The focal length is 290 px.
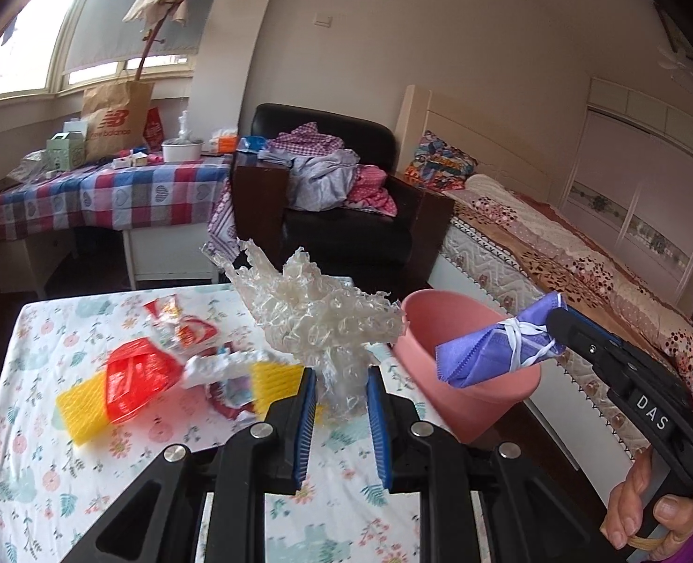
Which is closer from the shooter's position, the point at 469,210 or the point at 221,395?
the point at 221,395

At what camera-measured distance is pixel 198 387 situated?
24.2 centimetres

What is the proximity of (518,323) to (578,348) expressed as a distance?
5.1 cm

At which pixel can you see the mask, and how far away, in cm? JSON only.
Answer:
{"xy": [495, 345], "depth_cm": 17.7}

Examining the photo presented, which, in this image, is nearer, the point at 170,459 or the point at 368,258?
the point at 170,459

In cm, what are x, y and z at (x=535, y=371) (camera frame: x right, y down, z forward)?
(26.2, 11.8, 32.1)

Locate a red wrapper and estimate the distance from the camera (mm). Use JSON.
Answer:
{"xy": [135, 384], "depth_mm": 173}

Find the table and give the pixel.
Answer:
(32, 459)

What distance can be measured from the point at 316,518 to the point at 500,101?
8.172 feet

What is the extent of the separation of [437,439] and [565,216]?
3547mm

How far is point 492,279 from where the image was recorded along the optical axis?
1.05m

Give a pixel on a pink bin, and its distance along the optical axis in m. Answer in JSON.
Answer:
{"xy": [467, 398], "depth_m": 0.276}

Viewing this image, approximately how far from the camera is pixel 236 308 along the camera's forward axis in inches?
13.96

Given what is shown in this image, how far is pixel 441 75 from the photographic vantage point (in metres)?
1.49

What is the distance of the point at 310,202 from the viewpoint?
1066 millimetres

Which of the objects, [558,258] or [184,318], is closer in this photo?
[184,318]

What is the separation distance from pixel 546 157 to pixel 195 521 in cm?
310.3

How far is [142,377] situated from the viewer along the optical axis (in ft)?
0.58

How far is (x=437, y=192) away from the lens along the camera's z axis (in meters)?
1.18

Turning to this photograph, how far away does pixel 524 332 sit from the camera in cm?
16.6

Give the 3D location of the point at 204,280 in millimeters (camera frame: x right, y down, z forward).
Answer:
(-568, -12, 1059)
